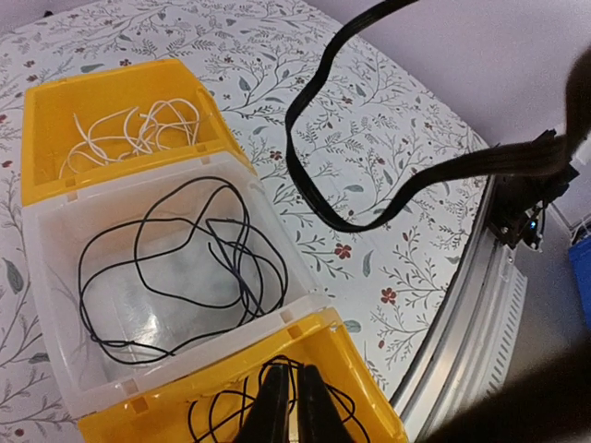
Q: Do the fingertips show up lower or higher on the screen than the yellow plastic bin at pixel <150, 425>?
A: higher
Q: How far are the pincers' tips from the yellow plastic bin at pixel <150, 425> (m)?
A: around 0.15m
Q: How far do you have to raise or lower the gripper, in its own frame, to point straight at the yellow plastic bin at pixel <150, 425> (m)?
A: down by 0.11m
